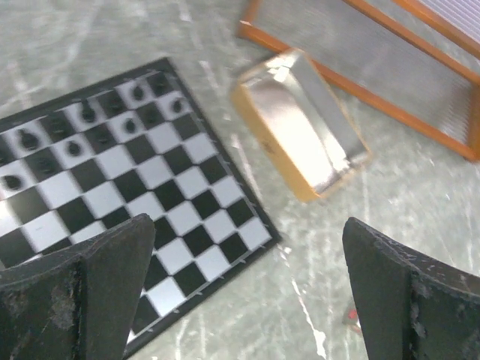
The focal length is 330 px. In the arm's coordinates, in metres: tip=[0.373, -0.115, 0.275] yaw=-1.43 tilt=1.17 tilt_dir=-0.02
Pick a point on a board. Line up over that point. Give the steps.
Board: at (109, 155)
Where the gripper would land: (177, 246)
Gap right in the image ~ -0.084 m
Gap up in the image ~ 0.100 m
Image right, in the arm's axes = (cos(yaw), sin(yaw)) = (cos(-1.43), sin(-1.43)) = (0.140, -0.990)
Image up, in the arm's axes = (-sin(yaw), cos(yaw)) = (0.990, 0.140)
Move = gap right * image right + gap up * image up = -0.084 * (0.140, -0.990) + 0.100 * (0.990, 0.140) = (0.087, 0.097) m
Target = tip + move = (0.373, -0.115) + (0.087, 0.097) = (0.460, -0.018) m
Distance to move = sqrt(0.087**2 + 0.097**2) = 0.130 m
Already lined up (within 0.02 m)? 0.130 >= 0.02, so no
